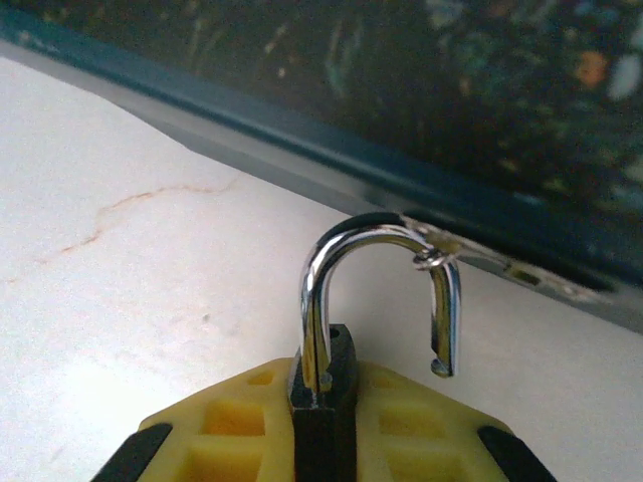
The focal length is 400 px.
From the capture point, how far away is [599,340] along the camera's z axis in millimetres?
99

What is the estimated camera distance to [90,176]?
0.399 feet

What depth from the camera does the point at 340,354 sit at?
80mm

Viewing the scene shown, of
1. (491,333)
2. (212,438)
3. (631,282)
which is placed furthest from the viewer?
(491,333)

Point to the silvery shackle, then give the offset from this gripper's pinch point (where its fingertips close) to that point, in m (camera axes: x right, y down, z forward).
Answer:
(313, 290), offset (-0.002, -0.025, -0.026)

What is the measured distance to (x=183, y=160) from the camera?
11.8cm

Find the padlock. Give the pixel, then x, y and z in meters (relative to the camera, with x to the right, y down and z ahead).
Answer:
(324, 377), at (0.001, 0.024, 0.071)

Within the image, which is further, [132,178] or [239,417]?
[132,178]

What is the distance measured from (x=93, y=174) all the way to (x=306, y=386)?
0.10m

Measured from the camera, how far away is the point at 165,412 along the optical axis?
68 mm

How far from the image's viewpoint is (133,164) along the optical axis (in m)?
0.12

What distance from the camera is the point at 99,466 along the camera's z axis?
0.12 m

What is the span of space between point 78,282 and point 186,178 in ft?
0.15

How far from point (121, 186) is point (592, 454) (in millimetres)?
149

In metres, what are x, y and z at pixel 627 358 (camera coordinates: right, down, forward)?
(0.077, 0.030, 0.098)

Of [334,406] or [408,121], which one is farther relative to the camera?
[334,406]

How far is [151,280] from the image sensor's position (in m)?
0.12

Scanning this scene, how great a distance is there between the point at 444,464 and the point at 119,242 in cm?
10.5

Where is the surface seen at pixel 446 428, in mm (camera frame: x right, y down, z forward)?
(22, 32, 66)
